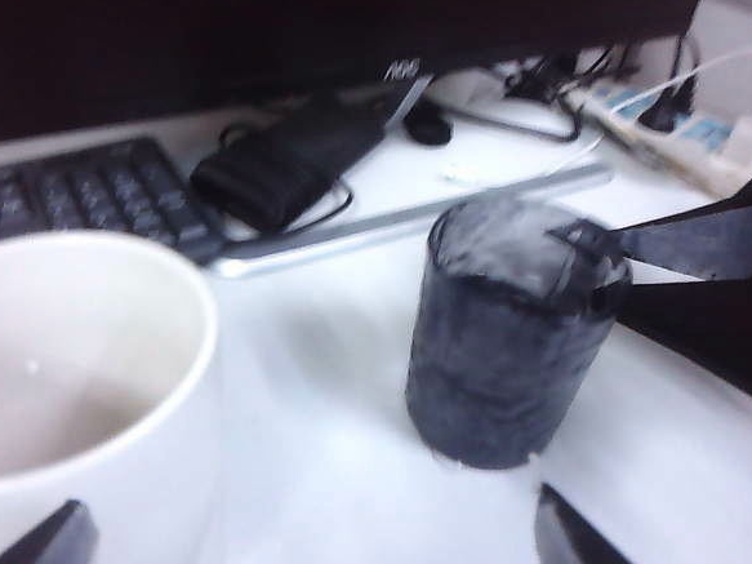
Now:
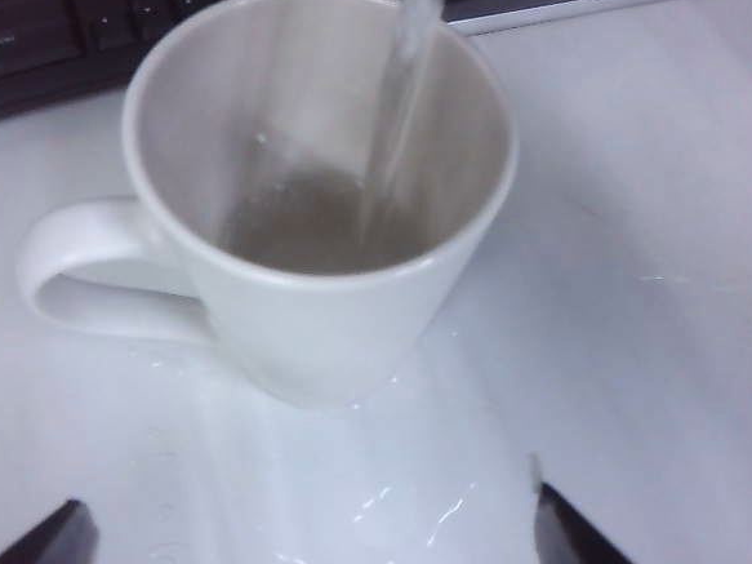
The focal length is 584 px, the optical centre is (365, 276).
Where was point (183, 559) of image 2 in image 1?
out of view
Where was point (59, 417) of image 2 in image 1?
out of view
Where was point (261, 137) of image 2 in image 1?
[32, 366]
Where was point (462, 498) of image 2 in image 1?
out of view
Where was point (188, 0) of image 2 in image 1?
hidden
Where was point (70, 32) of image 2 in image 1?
out of view
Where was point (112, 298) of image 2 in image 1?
out of view
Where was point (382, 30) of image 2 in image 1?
[121, 260]
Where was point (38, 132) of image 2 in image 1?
out of view
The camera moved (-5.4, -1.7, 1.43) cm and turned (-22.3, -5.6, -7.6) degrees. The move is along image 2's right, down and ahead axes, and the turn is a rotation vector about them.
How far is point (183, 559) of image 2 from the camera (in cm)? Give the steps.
In image 1: out of view, so can't triangulate
Depth ≈ 19.5 cm
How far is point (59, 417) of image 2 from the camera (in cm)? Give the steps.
In image 1: out of view, so can't triangulate
Depth ≈ 21.2 cm
